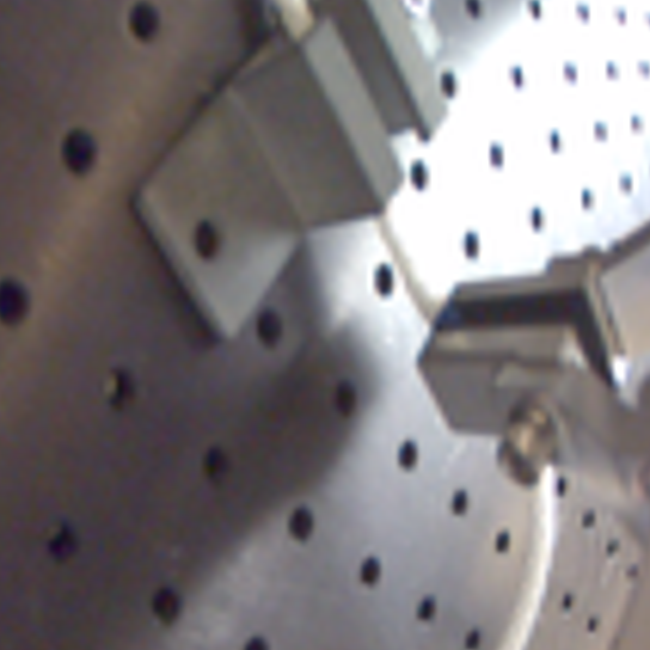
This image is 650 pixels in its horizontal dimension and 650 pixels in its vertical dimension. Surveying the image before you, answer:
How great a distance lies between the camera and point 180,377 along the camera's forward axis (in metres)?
0.127

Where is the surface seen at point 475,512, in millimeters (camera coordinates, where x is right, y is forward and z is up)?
(44, 183, -41)

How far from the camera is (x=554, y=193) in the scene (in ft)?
0.680

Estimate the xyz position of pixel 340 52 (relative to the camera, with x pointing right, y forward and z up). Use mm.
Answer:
(3, 113, 37)

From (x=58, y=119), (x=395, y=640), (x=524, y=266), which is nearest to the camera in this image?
(x=58, y=119)

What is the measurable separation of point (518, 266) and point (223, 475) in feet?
0.353

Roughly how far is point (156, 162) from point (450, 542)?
0.370 feet

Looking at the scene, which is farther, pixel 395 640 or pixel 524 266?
pixel 524 266

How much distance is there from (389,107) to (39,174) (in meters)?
0.071

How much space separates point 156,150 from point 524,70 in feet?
0.421

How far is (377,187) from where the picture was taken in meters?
0.119

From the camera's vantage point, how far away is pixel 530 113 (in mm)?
199

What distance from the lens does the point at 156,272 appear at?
123 millimetres

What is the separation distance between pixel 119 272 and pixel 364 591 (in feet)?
0.281

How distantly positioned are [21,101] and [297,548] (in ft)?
0.307

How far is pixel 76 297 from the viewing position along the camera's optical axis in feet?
0.373

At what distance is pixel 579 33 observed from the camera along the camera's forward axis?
220 millimetres

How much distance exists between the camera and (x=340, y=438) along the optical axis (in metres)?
0.152

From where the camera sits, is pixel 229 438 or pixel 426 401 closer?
pixel 229 438

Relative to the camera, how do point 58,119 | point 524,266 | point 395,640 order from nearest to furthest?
point 58,119
point 395,640
point 524,266

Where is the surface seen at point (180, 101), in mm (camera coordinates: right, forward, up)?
(-29, 126, 34)

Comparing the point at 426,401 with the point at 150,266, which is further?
the point at 426,401

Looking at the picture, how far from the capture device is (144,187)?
0.117m
